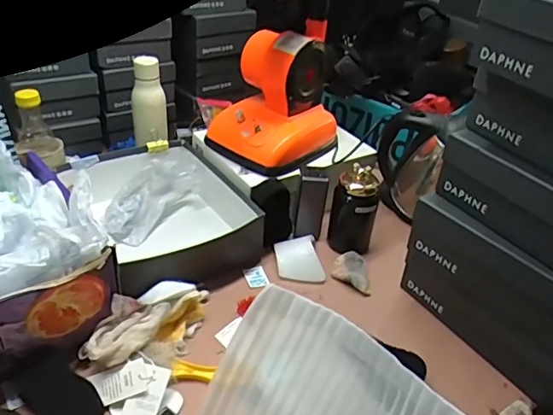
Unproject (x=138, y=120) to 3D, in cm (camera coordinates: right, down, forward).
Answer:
(-26.8, -16.8, 100.2)

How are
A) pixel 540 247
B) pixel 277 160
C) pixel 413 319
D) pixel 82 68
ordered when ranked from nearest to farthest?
pixel 540 247, pixel 413 319, pixel 277 160, pixel 82 68

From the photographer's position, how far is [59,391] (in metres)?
0.66

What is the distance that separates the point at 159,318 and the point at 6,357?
0.19 meters

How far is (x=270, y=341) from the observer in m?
0.51

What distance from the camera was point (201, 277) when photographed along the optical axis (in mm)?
853

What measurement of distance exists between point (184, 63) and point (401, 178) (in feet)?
1.76

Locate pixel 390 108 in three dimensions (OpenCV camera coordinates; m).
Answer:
(0.241, -0.208, 1.090)

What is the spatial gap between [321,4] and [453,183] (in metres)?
1.95

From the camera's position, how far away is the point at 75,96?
101.6 cm

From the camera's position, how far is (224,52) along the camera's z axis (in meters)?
1.15

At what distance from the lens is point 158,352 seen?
673 mm

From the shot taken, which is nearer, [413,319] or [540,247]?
[540,247]

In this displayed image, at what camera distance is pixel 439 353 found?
75.4cm

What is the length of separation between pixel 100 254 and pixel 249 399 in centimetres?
27.0

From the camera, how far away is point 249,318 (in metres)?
0.50

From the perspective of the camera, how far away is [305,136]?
0.93 meters

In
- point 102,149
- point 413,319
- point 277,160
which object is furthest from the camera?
point 102,149

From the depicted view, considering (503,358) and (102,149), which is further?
(102,149)

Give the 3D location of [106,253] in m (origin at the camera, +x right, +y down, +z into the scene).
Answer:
(-0.214, 0.057, 0.647)

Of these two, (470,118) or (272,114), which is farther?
(272,114)

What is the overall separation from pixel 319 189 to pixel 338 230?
8.1cm

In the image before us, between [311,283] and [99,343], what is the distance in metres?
0.34
